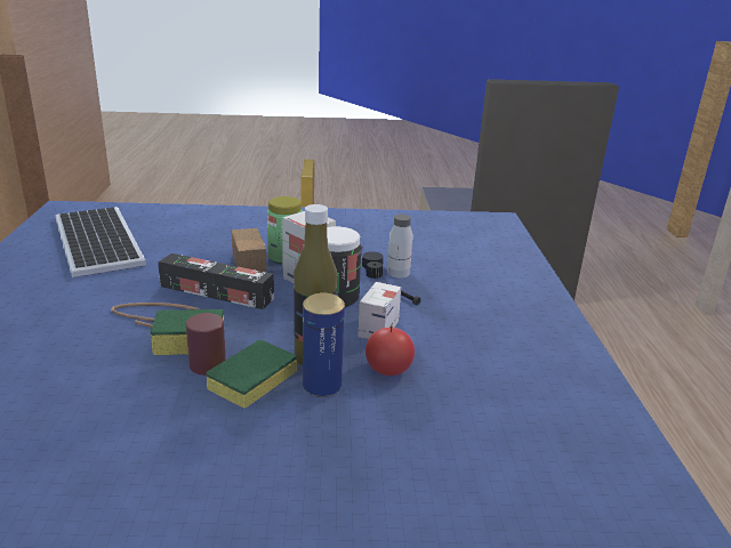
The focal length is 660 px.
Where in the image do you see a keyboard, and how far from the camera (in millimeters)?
(97, 242), 1253 millimeters

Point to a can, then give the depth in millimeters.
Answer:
[322, 344], 837 millimeters

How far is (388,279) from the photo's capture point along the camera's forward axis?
1.21 m

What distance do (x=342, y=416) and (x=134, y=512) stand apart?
0.28m

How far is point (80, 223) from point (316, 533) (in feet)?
3.05

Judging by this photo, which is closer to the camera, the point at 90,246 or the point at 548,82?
the point at 90,246

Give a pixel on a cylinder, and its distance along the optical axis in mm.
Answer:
(205,341), 884 mm

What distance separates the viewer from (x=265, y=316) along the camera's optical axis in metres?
1.06

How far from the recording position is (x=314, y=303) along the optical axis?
834mm

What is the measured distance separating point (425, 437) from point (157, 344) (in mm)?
406

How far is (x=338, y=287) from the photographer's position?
1075 mm

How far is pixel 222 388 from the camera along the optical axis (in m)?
0.86

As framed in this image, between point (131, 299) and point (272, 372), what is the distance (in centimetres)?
35.6

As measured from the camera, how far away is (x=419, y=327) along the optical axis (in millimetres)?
1057

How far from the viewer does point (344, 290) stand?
1081 millimetres

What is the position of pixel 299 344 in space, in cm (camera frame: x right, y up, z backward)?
(-9.3, -10.0, -93.1)

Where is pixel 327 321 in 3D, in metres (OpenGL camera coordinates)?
(-0.048, -0.059, -0.823)

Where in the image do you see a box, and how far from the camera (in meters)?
(378,308), 0.985 meters

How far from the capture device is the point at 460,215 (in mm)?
1517

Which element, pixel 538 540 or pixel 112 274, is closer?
pixel 538 540

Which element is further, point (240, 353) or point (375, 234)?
point (375, 234)
